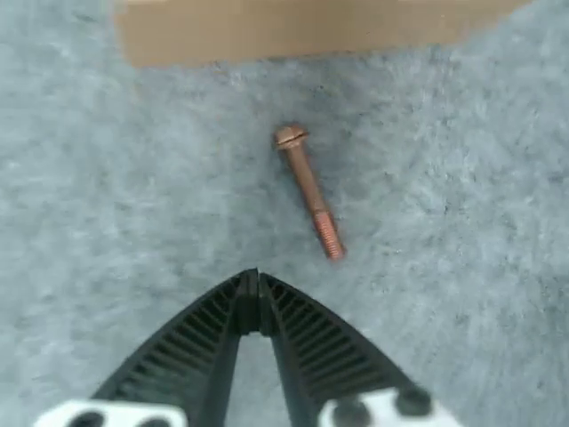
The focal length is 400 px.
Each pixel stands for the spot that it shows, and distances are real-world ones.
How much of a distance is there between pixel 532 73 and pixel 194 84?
21.3 cm

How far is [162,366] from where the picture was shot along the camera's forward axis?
8.4cm

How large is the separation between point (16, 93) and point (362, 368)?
7.47 inches

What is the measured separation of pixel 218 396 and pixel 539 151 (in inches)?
10.24

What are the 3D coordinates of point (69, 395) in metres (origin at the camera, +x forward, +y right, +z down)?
(0.188, -0.100, 0.085)

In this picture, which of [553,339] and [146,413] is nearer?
[146,413]

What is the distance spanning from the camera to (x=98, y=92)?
19.0 centimetres

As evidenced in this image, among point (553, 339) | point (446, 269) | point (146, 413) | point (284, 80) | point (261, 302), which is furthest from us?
point (553, 339)

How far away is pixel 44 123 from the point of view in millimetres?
184

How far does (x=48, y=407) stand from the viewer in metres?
0.186

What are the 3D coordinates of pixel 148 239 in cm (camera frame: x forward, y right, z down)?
(19.6, -6.6, 1.3)

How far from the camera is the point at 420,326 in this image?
238mm

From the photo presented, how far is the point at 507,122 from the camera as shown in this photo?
253mm

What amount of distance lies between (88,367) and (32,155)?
0.102 meters

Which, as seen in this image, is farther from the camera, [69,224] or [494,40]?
[494,40]

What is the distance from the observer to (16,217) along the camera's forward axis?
0.181 meters

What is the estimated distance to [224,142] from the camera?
206 millimetres

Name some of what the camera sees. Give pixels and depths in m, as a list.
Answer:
- copper bolt (308, 190): 0.211 m
- cardboard box (302, 27): 0.186 m
